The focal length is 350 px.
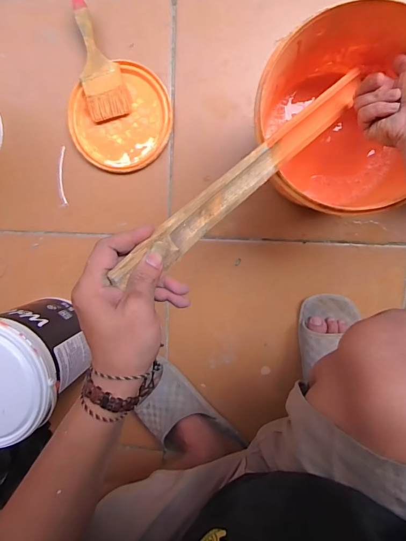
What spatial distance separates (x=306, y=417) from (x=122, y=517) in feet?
0.803

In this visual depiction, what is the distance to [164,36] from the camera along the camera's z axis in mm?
575

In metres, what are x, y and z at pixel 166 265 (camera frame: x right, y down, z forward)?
(-0.032, -0.004, 0.305)

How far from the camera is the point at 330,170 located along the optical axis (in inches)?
20.32

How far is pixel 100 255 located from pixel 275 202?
37.1 cm

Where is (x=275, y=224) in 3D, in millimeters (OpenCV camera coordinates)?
(120, -76, 577)

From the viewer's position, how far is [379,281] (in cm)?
59.0

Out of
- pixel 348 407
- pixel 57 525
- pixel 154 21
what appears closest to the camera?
pixel 348 407

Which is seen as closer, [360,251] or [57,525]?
[57,525]

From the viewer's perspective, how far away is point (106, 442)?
0.274 meters

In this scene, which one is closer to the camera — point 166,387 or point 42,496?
point 42,496

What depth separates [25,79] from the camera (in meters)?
0.597

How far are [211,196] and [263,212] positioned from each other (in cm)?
26.3

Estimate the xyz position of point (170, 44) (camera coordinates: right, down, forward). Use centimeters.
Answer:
(-5.4, -37.3, 57.6)

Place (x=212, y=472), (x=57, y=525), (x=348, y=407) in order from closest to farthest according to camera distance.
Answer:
1. (x=348, y=407)
2. (x=57, y=525)
3. (x=212, y=472)

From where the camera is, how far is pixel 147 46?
1.895 feet

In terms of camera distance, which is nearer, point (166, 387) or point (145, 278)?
point (145, 278)

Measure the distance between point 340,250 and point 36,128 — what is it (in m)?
0.560

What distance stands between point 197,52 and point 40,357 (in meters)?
0.530

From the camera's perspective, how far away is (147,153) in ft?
1.949

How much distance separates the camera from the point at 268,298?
1.995 ft

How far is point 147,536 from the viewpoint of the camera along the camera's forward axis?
15.09 inches

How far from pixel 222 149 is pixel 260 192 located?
0.345ft
